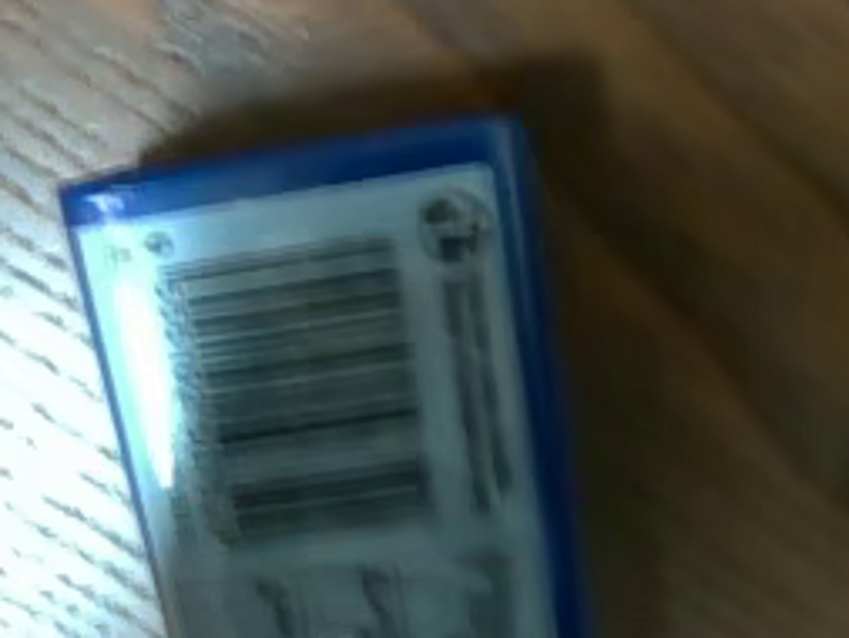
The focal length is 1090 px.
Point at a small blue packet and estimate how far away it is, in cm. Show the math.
Location: (317, 273)
Edge pixels: (157, 576), (572, 511)
Size in pixels = sqrt((572 - 157)**2 + (576 - 511)**2) = 420 px
Physical size ~ 3.6 cm
Depth = focal length * physical size / size in pixels = 1090 * 3.6 / 420 = 9.3 cm
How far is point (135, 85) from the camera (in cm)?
10.5
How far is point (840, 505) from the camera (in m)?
0.116
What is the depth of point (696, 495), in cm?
11.6
